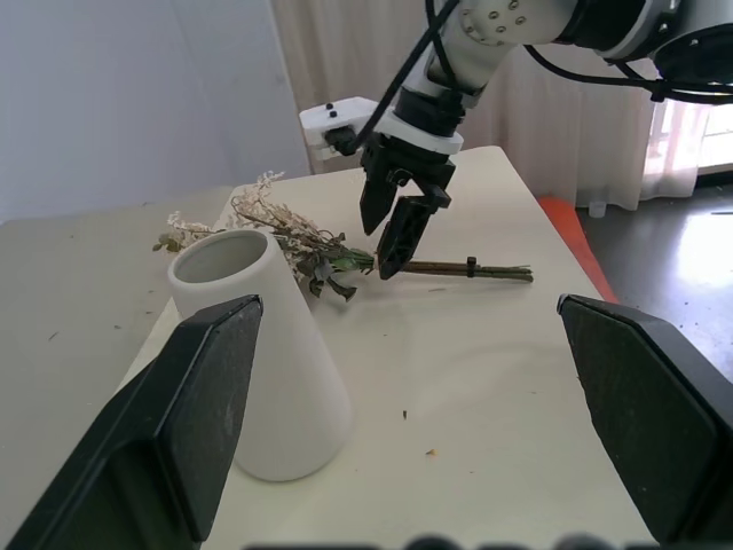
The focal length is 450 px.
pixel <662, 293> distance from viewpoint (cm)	125.5
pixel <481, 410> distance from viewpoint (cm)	28.6
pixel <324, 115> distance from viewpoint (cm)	34.6
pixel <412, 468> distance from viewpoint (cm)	26.4
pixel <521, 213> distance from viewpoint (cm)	48.1
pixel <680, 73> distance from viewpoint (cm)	29.2
